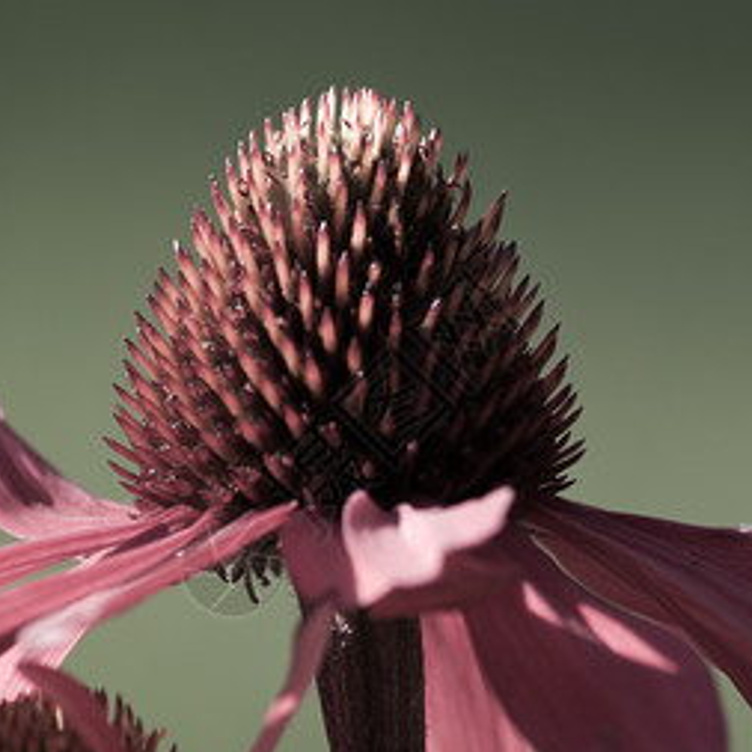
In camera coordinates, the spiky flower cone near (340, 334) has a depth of 19.7 cm.
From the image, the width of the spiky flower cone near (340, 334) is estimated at 3.2 cm.
